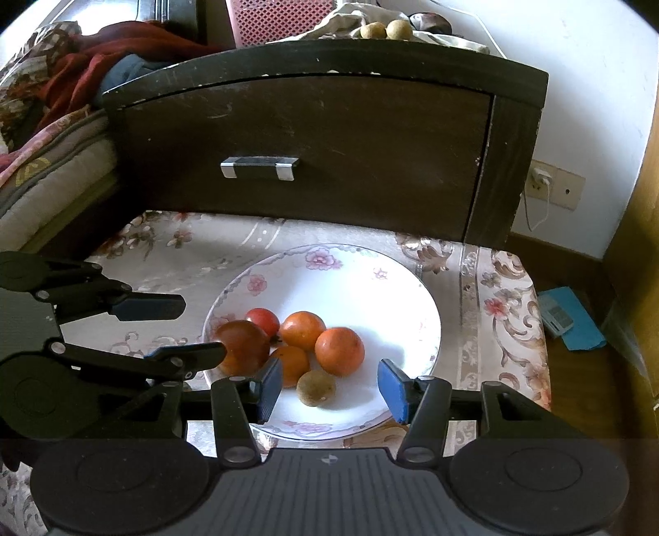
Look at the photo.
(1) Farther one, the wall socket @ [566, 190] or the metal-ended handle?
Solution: the wall socket
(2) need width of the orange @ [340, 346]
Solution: roughly 1.3 in
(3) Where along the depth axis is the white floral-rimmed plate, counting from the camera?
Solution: roughly 10.9 in
